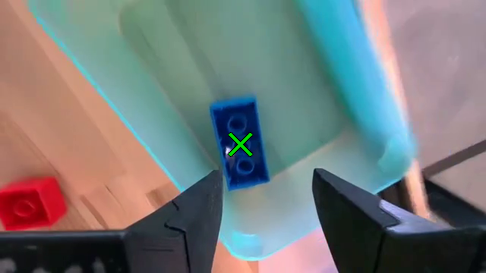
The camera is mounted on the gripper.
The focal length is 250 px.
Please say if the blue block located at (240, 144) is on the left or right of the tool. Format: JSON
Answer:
{"answer": "left"}
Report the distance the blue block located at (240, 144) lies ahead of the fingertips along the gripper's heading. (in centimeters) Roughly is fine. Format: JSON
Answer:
{"answer_cm": 7}
